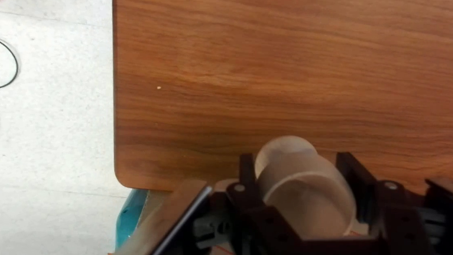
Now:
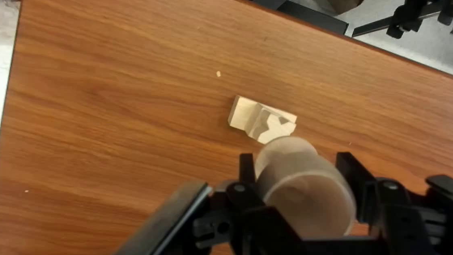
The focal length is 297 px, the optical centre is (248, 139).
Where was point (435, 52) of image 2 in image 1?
out of view
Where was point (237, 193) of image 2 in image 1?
on the gripper
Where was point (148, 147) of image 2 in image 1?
[304, 8]
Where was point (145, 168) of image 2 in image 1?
[301, 41]
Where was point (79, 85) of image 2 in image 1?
out of view
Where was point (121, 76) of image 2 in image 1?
out of view
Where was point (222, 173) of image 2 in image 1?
[402, 36]
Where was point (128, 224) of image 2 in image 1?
[283, 121]
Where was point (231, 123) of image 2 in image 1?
out of view
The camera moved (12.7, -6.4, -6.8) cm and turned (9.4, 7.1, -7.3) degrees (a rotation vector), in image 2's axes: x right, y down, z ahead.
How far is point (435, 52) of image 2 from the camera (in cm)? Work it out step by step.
In image 1: out of view, so can't triangulate
Depth by eye ~ 116.5 cm
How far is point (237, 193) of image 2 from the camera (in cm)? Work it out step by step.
In image 1: it moves with the camera, so can't triangulate
Depth by eye ~ 12.0 cm
